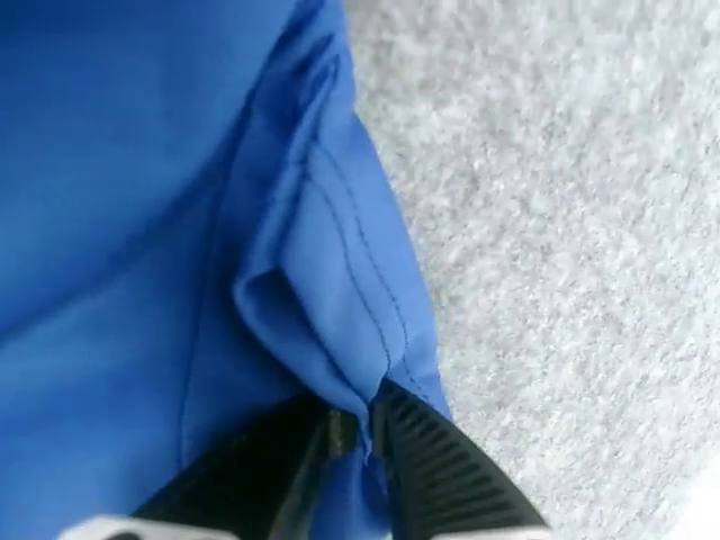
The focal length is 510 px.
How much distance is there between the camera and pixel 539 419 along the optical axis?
0.538 ft

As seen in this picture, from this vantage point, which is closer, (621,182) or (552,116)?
(552,116)

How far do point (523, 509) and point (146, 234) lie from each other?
0.246 ft

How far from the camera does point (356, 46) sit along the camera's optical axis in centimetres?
8.4

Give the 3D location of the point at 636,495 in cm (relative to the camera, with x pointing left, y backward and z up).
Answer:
(-11.7, -22.5, -10.0)

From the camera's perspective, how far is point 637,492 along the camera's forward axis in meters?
0.224

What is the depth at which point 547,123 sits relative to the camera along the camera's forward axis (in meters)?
0.113

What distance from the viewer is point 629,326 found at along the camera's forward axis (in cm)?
16.7

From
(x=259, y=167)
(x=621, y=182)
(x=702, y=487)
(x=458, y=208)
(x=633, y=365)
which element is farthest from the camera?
(x=702, y=487)

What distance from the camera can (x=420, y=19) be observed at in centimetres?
8.8

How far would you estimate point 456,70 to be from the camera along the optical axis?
0.096m

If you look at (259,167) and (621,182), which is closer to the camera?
(259,167)

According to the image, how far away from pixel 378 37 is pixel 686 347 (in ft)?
0.576

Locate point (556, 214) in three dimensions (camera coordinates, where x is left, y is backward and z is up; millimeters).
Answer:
(-46, -127, 14)

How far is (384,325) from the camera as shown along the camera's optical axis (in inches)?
4.16

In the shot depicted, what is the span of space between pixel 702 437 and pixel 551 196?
183 mm

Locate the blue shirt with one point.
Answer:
(145, 169)

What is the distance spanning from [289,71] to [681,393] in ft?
0.674
